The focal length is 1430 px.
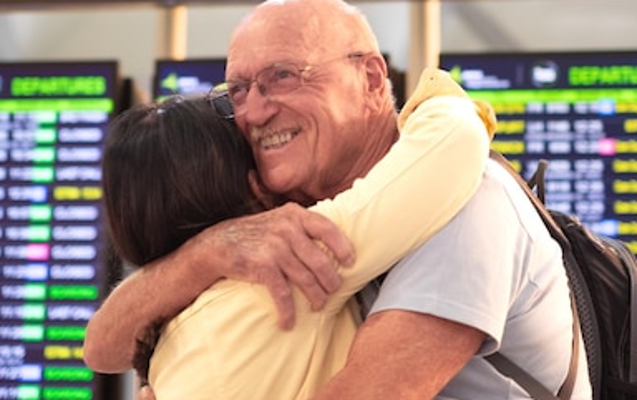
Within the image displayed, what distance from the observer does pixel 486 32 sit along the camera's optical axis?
7618mm

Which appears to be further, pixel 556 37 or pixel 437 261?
pixel 556 37

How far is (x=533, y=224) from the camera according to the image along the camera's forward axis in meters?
2.17

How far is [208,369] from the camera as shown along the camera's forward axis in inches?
78.7

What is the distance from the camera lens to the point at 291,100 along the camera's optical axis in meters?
2.41

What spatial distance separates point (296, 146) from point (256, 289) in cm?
42

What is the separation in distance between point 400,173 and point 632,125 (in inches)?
105

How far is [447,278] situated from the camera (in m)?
1.99

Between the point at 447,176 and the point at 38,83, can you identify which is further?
the point at 38,83

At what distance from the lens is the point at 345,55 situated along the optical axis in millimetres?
2482

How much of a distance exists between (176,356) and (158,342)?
0.37 feet

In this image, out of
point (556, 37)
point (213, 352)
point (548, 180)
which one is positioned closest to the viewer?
point (213, 352)

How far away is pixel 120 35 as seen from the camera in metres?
7.46

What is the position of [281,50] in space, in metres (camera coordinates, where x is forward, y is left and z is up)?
(2.43, 0.06, 0.26)

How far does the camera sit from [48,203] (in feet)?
15.5

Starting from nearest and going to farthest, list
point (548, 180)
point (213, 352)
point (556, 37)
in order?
point (213, 352) → point (548, 180) → point (556, 37)

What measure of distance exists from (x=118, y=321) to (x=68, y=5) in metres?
2.46

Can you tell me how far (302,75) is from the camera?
2.44 metres

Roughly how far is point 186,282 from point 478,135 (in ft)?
1.58

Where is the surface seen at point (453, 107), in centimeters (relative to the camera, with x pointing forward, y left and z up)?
(215, -20, 14)

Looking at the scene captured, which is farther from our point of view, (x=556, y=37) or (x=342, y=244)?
(x=556, y=37)

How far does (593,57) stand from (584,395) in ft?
8.29

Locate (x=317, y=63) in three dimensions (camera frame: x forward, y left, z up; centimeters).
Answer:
(245, 0, 23)
